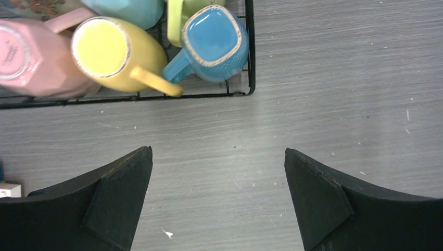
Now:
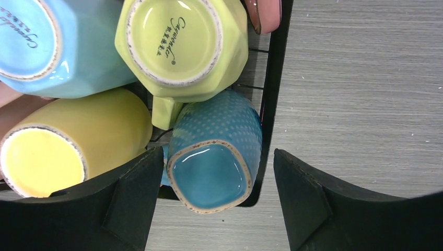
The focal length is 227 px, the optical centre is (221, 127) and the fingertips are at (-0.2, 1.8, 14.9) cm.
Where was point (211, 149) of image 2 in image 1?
[212, 14]
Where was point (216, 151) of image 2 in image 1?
[215, 16]
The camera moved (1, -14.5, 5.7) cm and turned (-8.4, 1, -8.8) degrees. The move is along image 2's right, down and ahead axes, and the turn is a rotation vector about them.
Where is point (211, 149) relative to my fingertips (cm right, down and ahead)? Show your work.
Same point in image 1: (212, 14)
Lens distortion: small
Without the rotation = (212, 14) rotated by (8.4, -1, 8.8) degrees = (229, -31)
Parallax in y = -31 - 149 = -180 px
Pixels from centre = -31 - 127 = -158 px
Depth = (focal length * move down - pixels from centre * move ahead) / parallax = (227 * (-14.5) - (-158) * 5.7) / (-180) = (-3291.5 - (-900.6)) / (-180) = -2390.9 / (-180) = 13.3 cm
Right of the camera = (x - centre x) * depth / focal length = (211 - 221) * 13.3 / 227 = -0.6 cm
Down from the camera = (y - centre y) * depth / focal length = (149 - 127) * 13.3 / 227 = 1.3 cm
Offset = (right, down, depth) - fingertips = (-0.6, 1.3, 13.3) - (-0.2, 1.8, 14.9) = (-0.4, -0.5, -1.6) cm
Is that point where the fingertips would close? maybe
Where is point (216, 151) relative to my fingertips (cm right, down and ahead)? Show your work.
Same point in image 1: (215, 16)
Lens distortion: small
Without the rotation = (215, 16) rotated by (8.4, -1, 8.8) degrees = (232, -29)
Parallax in y = -29 - 151 = -180 px
Pixels from centre = -29 - 127 = -156 px
Depth = (focal length * move down - pixels from centre * move ahead) / parallax = (227 * (-14.5) - (-156) * 5.7) / (-180) = (-3291.5 - (-889.2)) / (-180) = -2402.3 / (-180) = 13.3 cm
Right of the camera = (x - centre x) * depth / focal length = (216 - 221) * 13.3 / 227 = -0.3 cm
Down from the camera = (y - centre y) * depth / focal length = (151 - 127) * 13.3 / 227 = 1.4 cm
Offset = (right, down, depth) - fingertips = (-0.3, 1.4, 13.3) - (-0.2, 1.8, 14.9) = (-0.1, -0.4, -1.6) cm
Is that point where the fingertips would close? maybe
